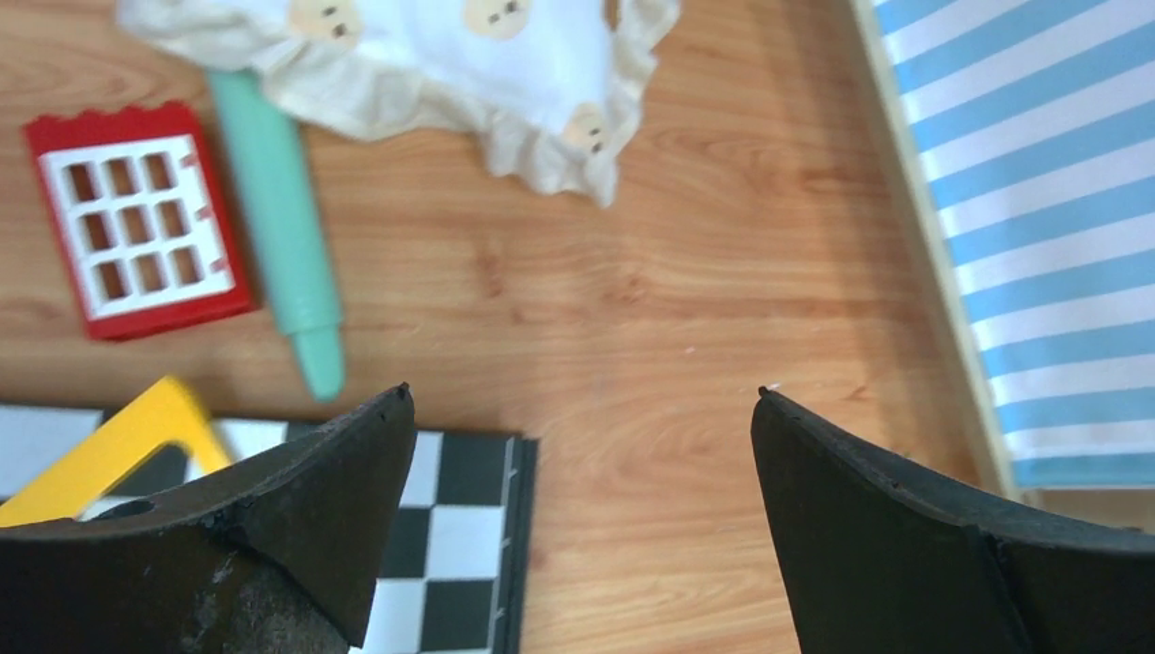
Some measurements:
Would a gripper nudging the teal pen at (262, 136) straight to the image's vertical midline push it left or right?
right

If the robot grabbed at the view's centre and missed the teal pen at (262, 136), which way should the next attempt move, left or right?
left

